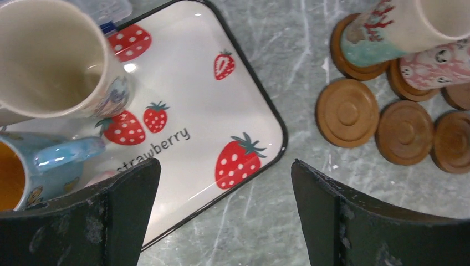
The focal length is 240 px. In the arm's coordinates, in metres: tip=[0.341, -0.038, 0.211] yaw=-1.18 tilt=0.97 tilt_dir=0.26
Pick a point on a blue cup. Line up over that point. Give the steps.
Blue cup: pixel (33, 172)
Where the gripper would land: (203, 156)
Offset right in the image ≈ -0.151 m
Offset up in the image ≈ -0.013 m
Image right, in the arm's axes = (cos(yaw), sin(yaw)) = (cos(-1.18), sin(-1.18)) = (0.381, -0.925)
Image up, in the arm's axes = (-sin(yaw), cos(yaw)) = (0.925, 0.381)
Move = offset right × image right + offset up × image up = -0.151 × (0.381, -0.925) + (-0.013) × (0.925, 0.381) = (-0.070, 0.135) m
Goal = tip + move = (0.341, -0.038) + (-0.070, 0.135) = (0.271, 0.097) m
Distance to move = √((-0.070)² + 0.135²) = 0.152 m
Lined up before the move (within 0.02 m)? 0.152 ≥ 0.02, so no
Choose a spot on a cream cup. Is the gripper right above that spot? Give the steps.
Cream cup: pixel (50, 61)
Where the gripper would land: (203, 156)
Offset right in the image ≈ -0.152 m
Offset up in the image ≈ 0.090 m
Image right, in the arm's axes = (cos(yaw), sin(yaw)) = (cos(-1.18), sin(-1.18)) = (0.381, -0.925)
Image up, in the arm's axes = (-sin(yaw), cos(yaw)) = (0.925, 0.381)
Move = offset right × image right + offset up × image up = -0.152 × (0.381, -0.925) + 0.090 × (0.925, 0.381) = (0.025, 0.175) m
Goal = tip + move = (0.341, -0.038) + (0.025, 0.175) = (0.366, 0.137) m
Distance to move = √(0.025² + 0.175²) = 0.177 m
Lined up (within 0.02 m)? 0.177 ≥ 0.02, so no
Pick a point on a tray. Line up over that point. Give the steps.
Tray: pixel (188, 82)
Where the gripper would land: (203, 156)
Offset right in the image ≈ -0.022 m
Offset up in the image ≈ 0.103 m
Image right, in the arm's axes = (cos(yaw), sin(yaw)) = (cos(-1.18), sin(-1.18)) = (0.381, -0.925)
Image up, in the arm's axes = (-sin(yaw), cos(yaw)) = (0.925, 0.381)
Move = offset right × image right + offset up × image up = -0.022 × (0.381, -0.925) + 0.103 × (0.925, 0.381) = (0.087, 0.060) m
Goal = tip + move = (0.341, -0.038) + (0.087, 0.060) = (0.428, 0.022) m
Distance to move = √(0.087² + 0.060²) = 0.106 m
Lined up before the move (within 0.02 m)? 0.106 ≥ 0.02, so no
